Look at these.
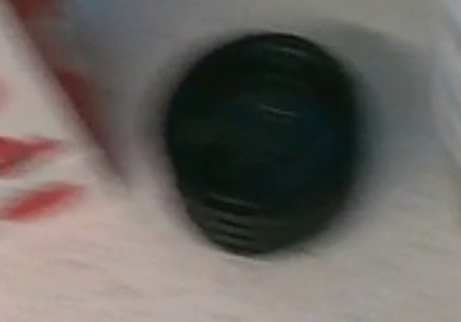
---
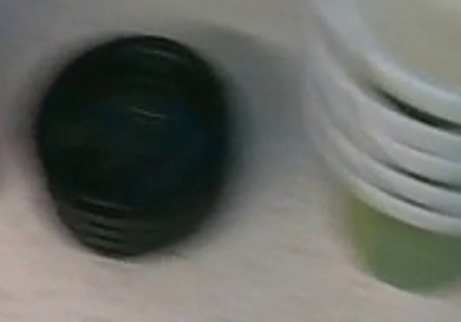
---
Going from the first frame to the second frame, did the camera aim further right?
yes
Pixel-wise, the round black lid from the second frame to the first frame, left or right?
right
